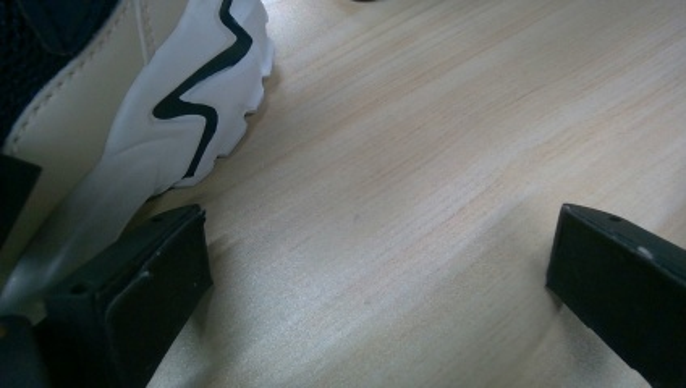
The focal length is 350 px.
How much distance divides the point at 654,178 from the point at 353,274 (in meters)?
0.102

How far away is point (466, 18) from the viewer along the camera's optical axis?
0.480 feet

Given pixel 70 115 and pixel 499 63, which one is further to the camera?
pixel 499 63

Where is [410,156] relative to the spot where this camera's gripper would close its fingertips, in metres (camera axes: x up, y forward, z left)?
(0.020, 0.002, -0.012)

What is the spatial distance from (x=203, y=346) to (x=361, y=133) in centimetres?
7.9

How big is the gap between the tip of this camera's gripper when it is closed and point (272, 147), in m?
0.040

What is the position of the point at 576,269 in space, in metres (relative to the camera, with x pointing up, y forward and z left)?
(-0.017, 0.077, -0.052)

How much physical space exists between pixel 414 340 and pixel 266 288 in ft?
0.138

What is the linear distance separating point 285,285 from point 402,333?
0.111 ft

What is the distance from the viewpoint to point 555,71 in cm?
13.3

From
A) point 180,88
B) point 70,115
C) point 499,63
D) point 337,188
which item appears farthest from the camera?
point 499,63

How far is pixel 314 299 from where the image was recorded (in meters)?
0.095

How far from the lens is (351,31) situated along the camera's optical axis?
142 millimetres

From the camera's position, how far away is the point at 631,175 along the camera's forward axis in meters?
0.113

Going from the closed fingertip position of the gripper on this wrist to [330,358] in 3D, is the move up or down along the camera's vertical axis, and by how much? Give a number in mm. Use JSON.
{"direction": "down", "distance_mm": 34}

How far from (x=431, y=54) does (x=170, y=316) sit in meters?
0.125

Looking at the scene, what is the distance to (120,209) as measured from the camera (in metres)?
0.083

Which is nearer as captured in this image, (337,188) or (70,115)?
(70,115)

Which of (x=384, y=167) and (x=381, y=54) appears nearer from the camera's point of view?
(x=384, y=167)

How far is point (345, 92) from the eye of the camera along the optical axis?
0.128m

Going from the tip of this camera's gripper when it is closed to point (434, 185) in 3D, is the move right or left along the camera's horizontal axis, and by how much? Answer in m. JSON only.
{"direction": "right", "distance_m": 0.019}

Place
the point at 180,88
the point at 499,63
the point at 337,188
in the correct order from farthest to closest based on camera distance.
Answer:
the point at 499,63
the point at 337,188
the point at 180,88

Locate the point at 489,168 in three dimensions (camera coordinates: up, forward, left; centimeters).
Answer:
(0.8, 11.4, -4.7)

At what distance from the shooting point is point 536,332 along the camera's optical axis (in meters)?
0.092

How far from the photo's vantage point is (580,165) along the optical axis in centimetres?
11.4

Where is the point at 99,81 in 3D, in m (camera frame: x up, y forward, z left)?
(0.022, 0.069, 0.048)

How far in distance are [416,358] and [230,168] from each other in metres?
0.078
